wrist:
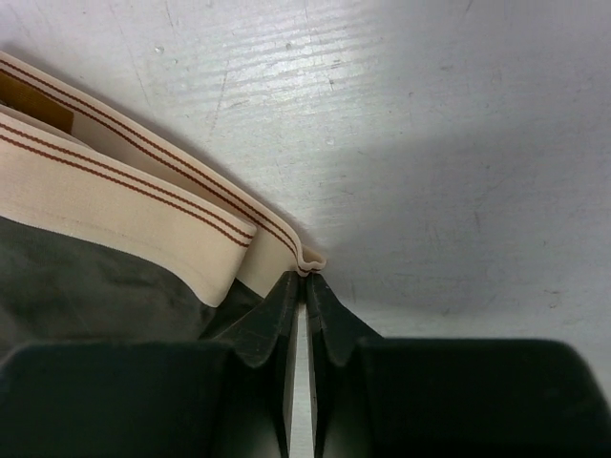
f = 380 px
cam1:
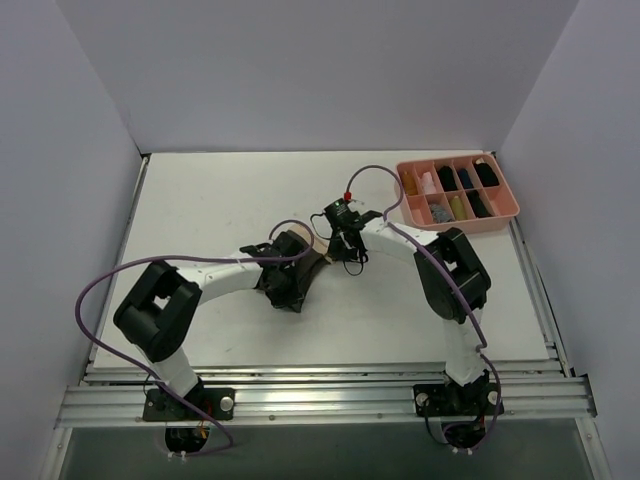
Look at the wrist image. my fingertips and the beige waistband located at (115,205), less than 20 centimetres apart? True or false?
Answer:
True.
